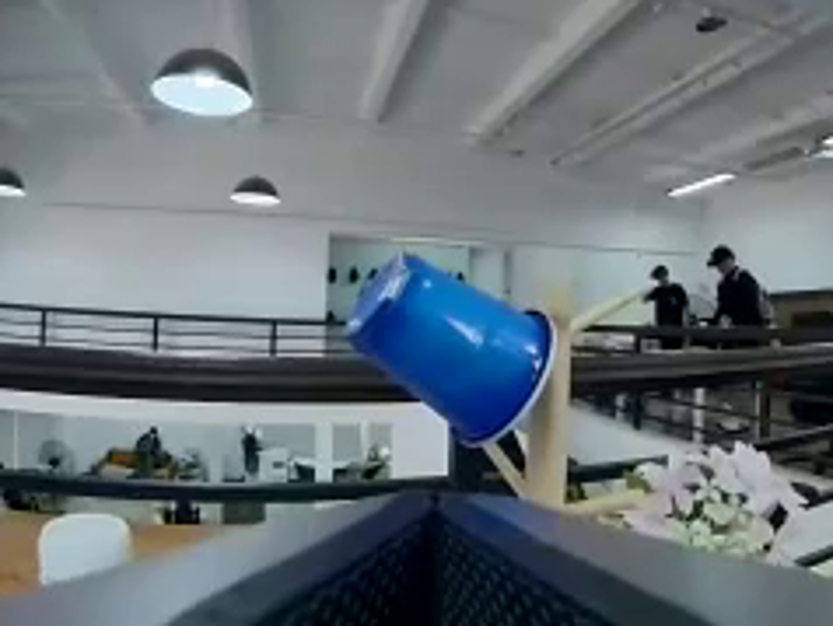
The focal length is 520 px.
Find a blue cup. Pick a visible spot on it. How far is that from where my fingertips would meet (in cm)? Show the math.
Where the fingertips would meet: pixel (462, 482), depth ≈ 11.0 cm
Blue cup: pixel (453, 344), depth ≈ 21.4 cm
Ahead = object depth - fingertip depth = 21.4 - 11.0 = 10.4 cm
Right of the fingertips ≈ 0.3 cm
Down from the fingertips ≈ -1.0 cm
Total distance = √(ahead² + right² + down²) = √(10.4² + 0.3² + (-1.0)²) = 10.5 cm
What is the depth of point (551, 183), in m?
7.41
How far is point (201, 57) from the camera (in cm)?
235.6
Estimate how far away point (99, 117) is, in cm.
587.9
